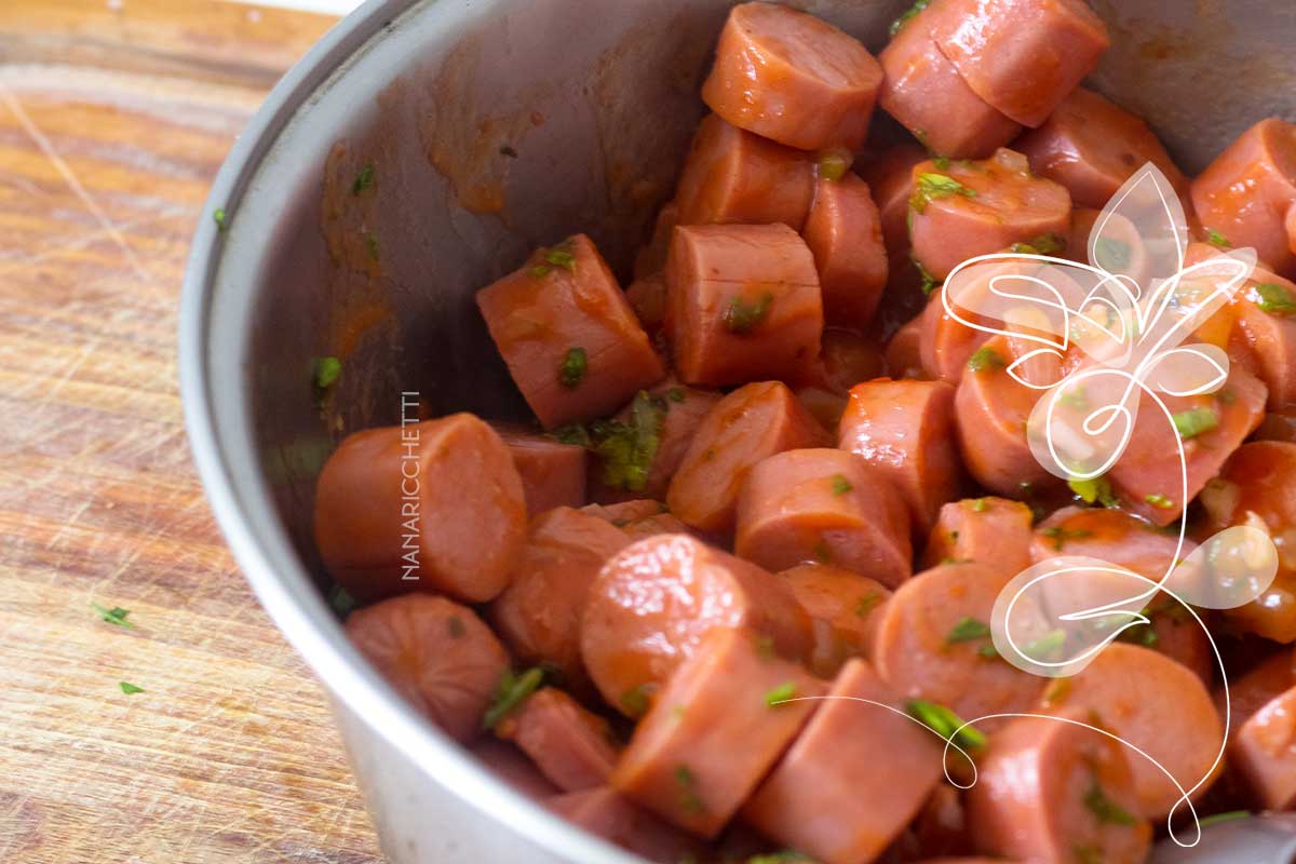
From the camera's viewpoint, the closer of the point at (356, 275) and the sliced sausage at (676, 615) is the sliced sausage at (676, 615).
A string stretched from the sliced sausage at (676, 615) to the point at (987, 154) would measure 4.3 inches.
A string stretched from the chopped green herb at (630, 443) to the point at (356, 275) would measure 1.8 inches.
From the lens, the point at (987, 154) is about 11.7 inches away.
From the point at (1103, 105) to the point at (692, 334) it is 3.2 inches.
From where the picture was taken, the chopped green herb at (630, 443) is about 11.0 inches away.
